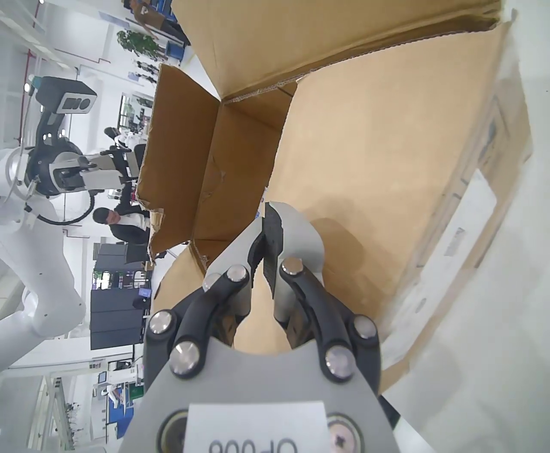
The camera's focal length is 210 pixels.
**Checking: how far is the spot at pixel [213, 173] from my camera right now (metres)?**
0.315 m from the camera.

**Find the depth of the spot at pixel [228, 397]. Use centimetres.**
4.8 cm.

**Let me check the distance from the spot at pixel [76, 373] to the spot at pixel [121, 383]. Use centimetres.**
That's roughly 122.6 cm.

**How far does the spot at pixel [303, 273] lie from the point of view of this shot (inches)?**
Depth: 3.2 in.

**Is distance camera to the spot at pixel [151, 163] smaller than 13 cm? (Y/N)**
N.

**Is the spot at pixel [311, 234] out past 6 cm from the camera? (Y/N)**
Y.

